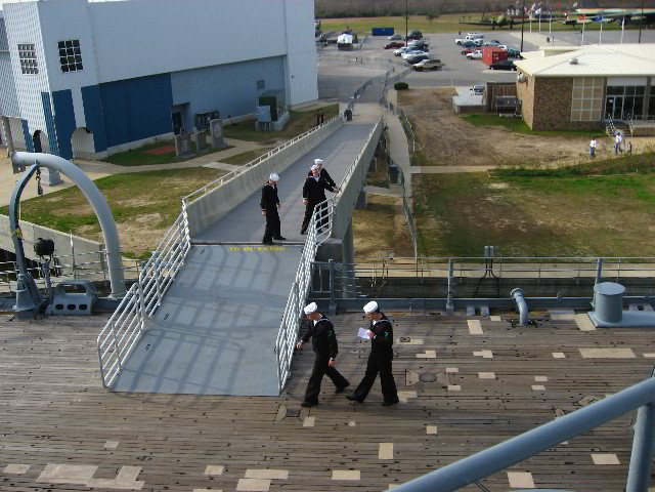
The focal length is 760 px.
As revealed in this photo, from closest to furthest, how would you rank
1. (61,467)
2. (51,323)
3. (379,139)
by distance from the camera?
1. (61,467)
2. (51,323)
3. (379,139)

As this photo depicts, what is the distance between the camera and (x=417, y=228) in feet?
99.3

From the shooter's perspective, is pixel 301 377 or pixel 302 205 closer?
pixel 301 377

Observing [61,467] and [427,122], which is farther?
[427,122]

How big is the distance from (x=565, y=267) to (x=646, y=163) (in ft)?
54.5

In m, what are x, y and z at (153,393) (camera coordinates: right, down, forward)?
(-2.75, 2.31, 11.93)

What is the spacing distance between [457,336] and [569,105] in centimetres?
3894

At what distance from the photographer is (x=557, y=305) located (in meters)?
14.3

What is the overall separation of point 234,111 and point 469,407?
4666 cm

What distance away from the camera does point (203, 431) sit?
10.8 metres

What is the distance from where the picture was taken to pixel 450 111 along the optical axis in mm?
56000

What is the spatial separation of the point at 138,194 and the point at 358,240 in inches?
499

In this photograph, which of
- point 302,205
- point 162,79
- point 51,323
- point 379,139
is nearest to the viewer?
point 51,323

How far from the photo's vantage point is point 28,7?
135ft

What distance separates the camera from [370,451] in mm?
10156

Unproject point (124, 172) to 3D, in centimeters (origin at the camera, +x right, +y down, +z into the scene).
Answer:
(-1107, -399, 4125)

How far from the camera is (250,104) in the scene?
56469mm

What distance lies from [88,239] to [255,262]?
1519 centimetres

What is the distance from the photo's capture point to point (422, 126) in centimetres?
5088

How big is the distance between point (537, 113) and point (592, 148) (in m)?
8.64

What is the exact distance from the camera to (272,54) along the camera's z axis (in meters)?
56.6

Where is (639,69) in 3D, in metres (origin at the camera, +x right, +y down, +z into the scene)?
(19.77, -11.20, 48.03)
